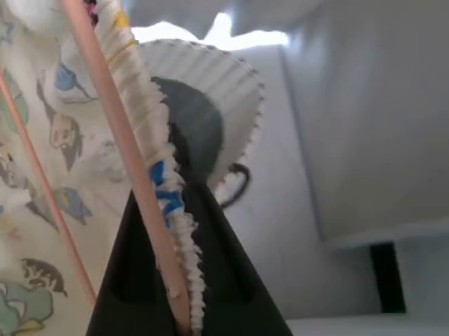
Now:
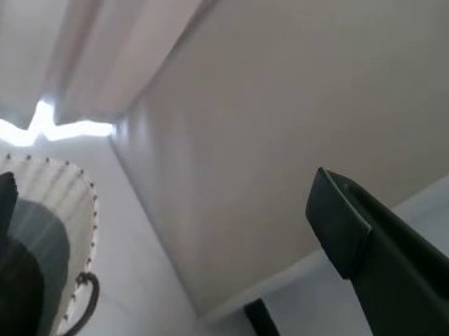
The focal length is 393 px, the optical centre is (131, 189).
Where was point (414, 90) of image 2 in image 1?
out of view
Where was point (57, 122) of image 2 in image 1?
[233, 33]
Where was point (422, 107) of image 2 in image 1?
out of view
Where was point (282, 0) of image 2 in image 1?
out of view
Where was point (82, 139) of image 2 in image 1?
[252, 51]
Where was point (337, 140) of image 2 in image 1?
out of view
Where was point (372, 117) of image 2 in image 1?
out of view
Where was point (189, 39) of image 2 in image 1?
out of view
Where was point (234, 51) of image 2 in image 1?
out of view
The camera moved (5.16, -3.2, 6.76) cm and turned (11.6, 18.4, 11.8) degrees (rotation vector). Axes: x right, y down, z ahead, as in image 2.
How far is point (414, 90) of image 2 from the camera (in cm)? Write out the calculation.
Same point in image 1: out of view, so can't triangulate
Depth ≈ 73.3 cm
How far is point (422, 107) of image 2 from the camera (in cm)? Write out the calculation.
Same point in image 1: out of view, so can't triangulate
Depth ≈ 72.2 cm
